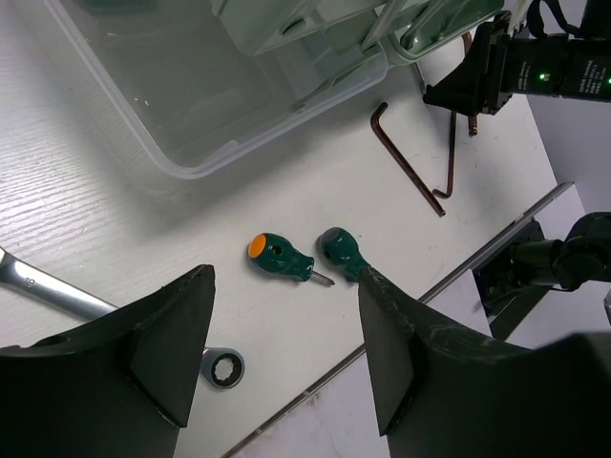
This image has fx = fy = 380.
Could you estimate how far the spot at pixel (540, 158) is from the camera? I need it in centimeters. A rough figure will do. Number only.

66

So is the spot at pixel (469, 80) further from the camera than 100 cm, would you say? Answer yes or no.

no

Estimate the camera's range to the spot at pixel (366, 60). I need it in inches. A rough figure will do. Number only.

11

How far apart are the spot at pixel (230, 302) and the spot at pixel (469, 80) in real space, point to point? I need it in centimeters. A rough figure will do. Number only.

37

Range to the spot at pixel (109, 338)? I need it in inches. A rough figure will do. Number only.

3

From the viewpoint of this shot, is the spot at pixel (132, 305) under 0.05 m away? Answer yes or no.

no

